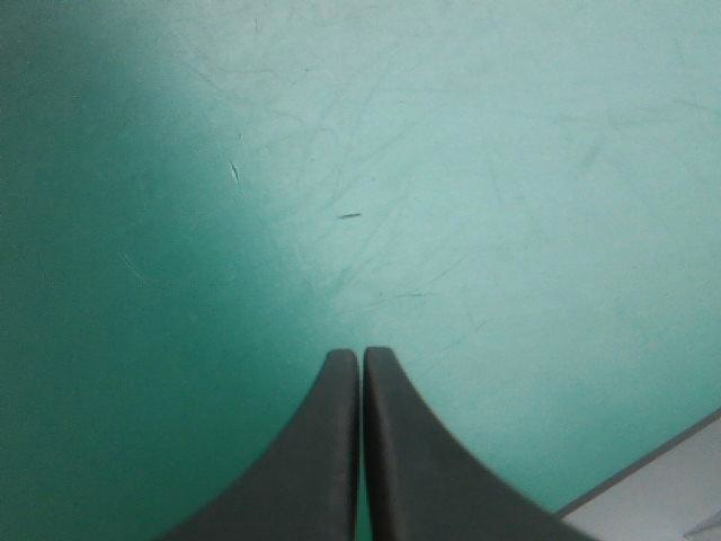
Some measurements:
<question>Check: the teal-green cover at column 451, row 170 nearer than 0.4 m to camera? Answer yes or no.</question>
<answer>Yes.</answer>
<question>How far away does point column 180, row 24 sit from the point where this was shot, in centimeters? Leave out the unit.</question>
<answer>23.0</answer>
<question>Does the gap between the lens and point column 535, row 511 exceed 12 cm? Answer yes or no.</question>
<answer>No.</answer>
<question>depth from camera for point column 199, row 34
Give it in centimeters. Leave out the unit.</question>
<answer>22.8</answer>
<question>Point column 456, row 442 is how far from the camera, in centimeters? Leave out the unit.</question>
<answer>8.0</answer>
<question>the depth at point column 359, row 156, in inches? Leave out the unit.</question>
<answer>8.5</answer>
